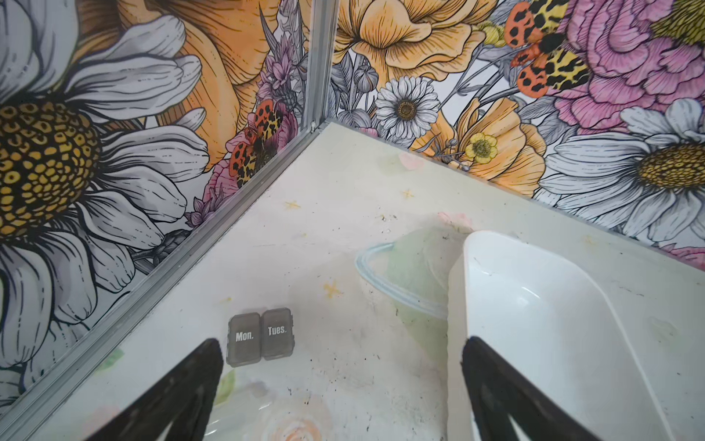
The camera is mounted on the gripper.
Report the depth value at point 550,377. 0.266 metres
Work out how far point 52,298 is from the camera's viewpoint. 0.218 metres
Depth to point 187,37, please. 0.247 metres
